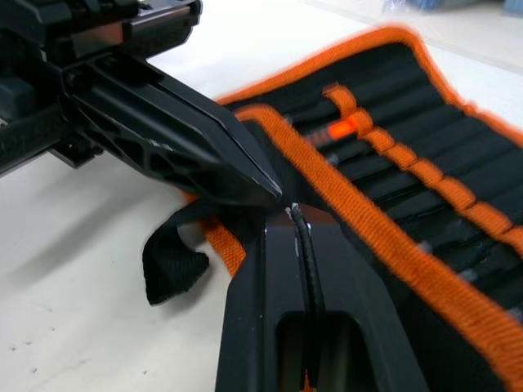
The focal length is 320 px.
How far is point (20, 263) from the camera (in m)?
0.133
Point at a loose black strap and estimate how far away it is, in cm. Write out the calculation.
Pixel: (175, 260)
Edge pixels: (145, 245), (208, 258)
Span in the image = sqrt((208 - 145)^2 + (258 - 245)^2) = 64 px
Physical span ≈ 2.5 cm
Distance = focal length * physical span / span in the image = 320 * 2.5 / 64 = 12.5 cm
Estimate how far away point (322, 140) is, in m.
0.156
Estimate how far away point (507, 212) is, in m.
0.128
